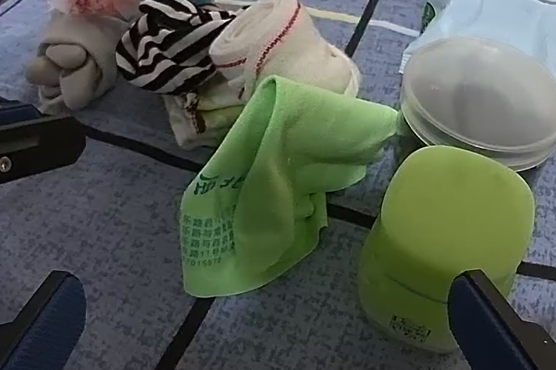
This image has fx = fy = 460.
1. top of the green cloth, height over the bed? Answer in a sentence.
It reaches 0.074 m.
